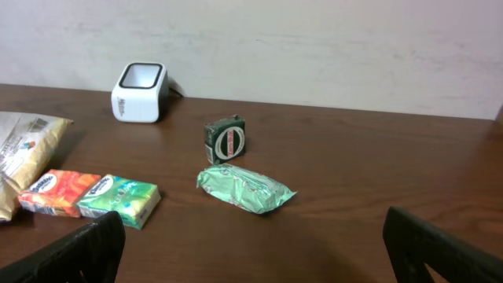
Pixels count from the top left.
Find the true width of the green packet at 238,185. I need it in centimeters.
4.6
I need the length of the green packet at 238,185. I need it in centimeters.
11.0
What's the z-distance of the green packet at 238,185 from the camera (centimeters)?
31.0
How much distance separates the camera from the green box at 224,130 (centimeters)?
37.1
